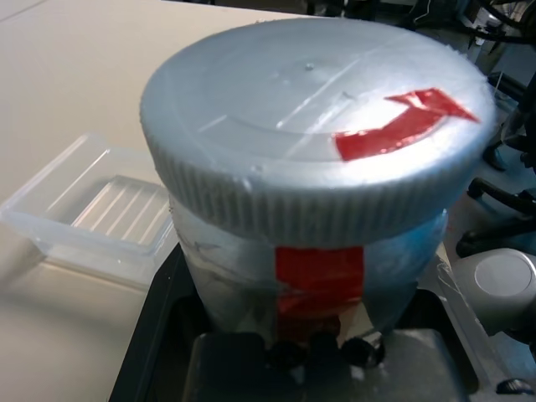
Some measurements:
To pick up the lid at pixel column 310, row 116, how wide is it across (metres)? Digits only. 0.058
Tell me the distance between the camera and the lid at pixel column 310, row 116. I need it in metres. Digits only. 0.057
